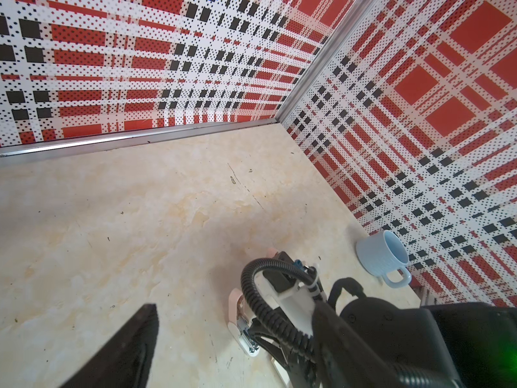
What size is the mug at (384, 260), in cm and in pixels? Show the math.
Real size ≈ 14.9 cm
Edge pixels: (374, 234), (395, 288)
Size in pixels = √((395 − 374)² + (288 − 234)²) = 58 px
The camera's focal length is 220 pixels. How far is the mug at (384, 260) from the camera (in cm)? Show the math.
Distance from the camera = focal length × real size / size in pixels = 220 × 14.9 / 58 = 56.5 cm
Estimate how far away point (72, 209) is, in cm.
34.8
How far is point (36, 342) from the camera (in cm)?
25.7
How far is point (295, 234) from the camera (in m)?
0.555
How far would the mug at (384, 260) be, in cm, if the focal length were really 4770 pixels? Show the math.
Distance from the camera = focal length × real size / size in pixels = 4770 × 14.9 / 58 = 1225.4 cm
